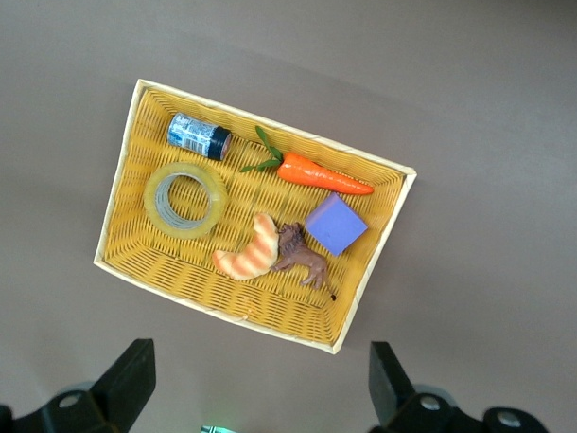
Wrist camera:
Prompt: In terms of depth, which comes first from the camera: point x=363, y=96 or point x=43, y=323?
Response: point x=363, y=96

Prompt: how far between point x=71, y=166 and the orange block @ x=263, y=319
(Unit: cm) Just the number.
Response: Not in frame.

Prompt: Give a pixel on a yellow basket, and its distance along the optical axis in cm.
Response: x=117, y=197, 52.3 cm

